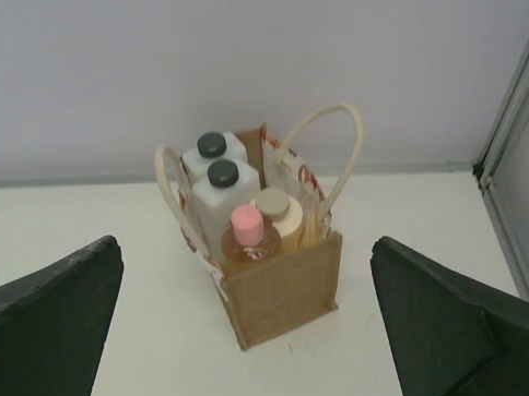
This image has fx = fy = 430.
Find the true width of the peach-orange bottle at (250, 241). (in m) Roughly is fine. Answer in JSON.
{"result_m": 0.05}
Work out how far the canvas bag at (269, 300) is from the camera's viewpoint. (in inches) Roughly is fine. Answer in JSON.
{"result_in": 18}
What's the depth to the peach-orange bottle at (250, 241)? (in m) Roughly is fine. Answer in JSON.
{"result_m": 0.42}
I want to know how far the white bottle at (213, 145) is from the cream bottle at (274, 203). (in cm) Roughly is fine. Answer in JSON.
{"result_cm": 11}
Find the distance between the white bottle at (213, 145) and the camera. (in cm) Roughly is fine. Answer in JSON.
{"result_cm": 52}
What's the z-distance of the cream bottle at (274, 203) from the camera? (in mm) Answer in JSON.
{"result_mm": 483}
